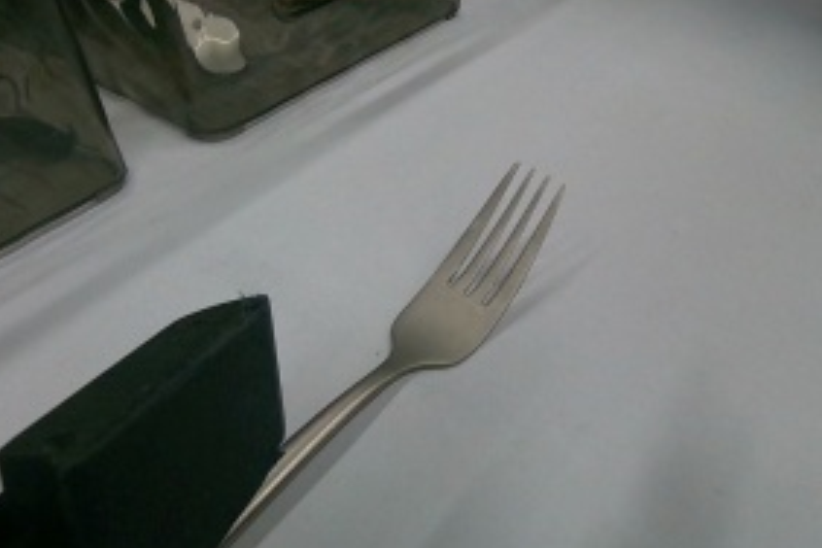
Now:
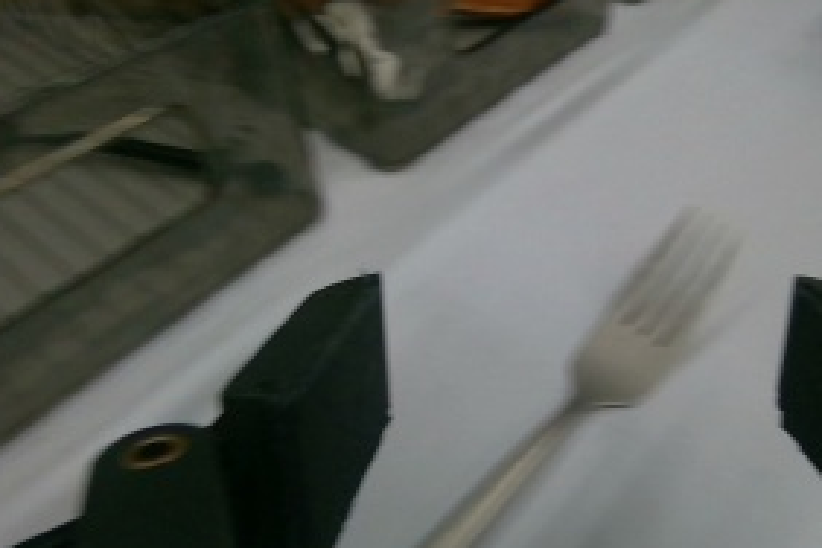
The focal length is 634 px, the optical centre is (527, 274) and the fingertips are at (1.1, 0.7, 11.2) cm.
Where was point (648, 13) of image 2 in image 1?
[501, 0]
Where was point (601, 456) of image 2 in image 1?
[414, 417]
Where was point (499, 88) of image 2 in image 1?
[337, 64]
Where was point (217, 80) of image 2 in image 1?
out of view
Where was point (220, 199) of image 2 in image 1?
out of view
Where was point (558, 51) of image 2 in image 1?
[404, 31]
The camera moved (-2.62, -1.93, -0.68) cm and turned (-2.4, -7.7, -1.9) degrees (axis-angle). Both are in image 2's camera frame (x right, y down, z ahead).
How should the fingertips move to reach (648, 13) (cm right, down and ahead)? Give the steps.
Same point in image 1: (501, 0)
Lens distortion: small
Without the rotation = (501, 0) rotated by (2.4, 7.7, 1.9) degrees = (597, -33)
Disparity in x = 597 - 648 = -51 px
Pixels from centre = 597 - 527 = 70 px
Depth = (focal length * move right - pixels from centre * move ahead) / disparity = (634 * (-2.62) - 70 * (-0.68)) / (-51) = (-1661.08 - (-47.6)) / (-51) = -1613.48 / (-51) = 31.6 cm
Right of the camera = (x - centre x) * depth / focal length = (648 - 527) * 31.6 / 634 = 6.0 cm
Down from the camera = (y - centre y) * depth / focal length = (13 - 274) * 31.6 / 634 = -13.0 cm
From the fingertips = (right, down, depth) - fingertips = (6.0, -13.0, 31.6) - (1.1, 0.7, 11.2) = (4.9, -13.7, 20.4) cm
Between the fingers? no
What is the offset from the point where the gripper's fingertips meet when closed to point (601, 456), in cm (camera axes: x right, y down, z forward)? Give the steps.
Same point in image 1: (414, 417)
Lens distortion: small
Without the rotation = (414, 417) rotated by (2.4, 7.7, 1.9) degrees = (497, 385)
Disparity in x = 497 - 601 = -104 px
Pixels from centre = 497 - 527 = -30 px
Depth = (focal length * move right - pixels from centre * move ahead) / disparity = (634 * (-2.62) - (-30) * (-0.68)) / (-104) = (-1661.08 - 20.4) / (-104) = -1681.48 / (-104) = 16.2 cm
Right of the camera = (x - centre x) * depth / focal length = (601 - 527) * 16.2 / 634 = 1.9 cm
Down from the camera = (y - centre y) * depth / focal length = (456 - 274) * 16.2 / 634 = 4.7 cm
From the fingertips = (right, down, depth) - fingertips = (1.9, 4.7, 16.2) - (1.1, 0.7, 11.2) = (0.8, 4.0, 5.0) cm
Between the fingers? no
